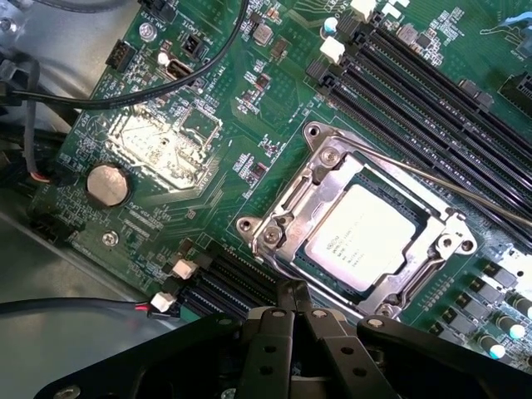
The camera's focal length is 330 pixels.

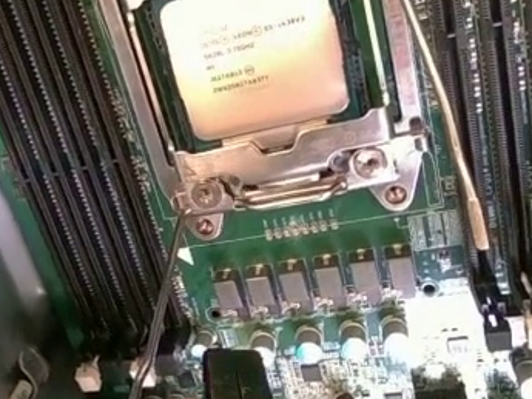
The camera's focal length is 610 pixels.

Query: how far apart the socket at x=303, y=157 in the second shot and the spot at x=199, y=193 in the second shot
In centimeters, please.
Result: 3.1
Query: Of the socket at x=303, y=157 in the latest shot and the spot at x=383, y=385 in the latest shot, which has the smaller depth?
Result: socket at x=303, y=157 in the latest shot
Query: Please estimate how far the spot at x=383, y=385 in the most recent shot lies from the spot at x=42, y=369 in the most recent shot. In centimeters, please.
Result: 11.2
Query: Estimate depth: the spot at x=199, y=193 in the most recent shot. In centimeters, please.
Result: 17.4
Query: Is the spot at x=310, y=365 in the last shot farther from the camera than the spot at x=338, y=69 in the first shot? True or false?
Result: true
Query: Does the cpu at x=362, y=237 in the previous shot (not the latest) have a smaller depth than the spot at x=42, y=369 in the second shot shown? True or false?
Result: true
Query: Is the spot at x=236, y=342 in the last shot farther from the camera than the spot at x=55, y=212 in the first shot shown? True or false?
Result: true
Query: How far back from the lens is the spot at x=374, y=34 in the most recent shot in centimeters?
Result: 15.4
